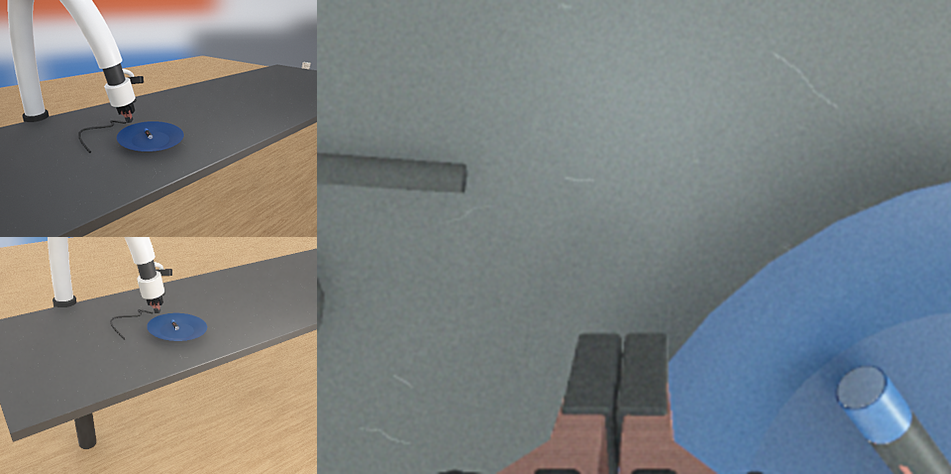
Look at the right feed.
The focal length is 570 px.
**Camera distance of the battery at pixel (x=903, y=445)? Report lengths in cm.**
Around 14.8 centimetres.

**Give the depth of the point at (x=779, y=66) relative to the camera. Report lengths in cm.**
13.1 centimetres from the camera.

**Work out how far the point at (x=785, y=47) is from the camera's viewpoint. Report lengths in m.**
The depth is 0.129 metres.

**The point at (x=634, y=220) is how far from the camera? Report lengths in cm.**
Maybe 14.0 centimetres.

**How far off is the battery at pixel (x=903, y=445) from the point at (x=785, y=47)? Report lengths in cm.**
Straight line: 10.5 centimetres.

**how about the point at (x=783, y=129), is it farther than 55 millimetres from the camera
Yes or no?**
yes

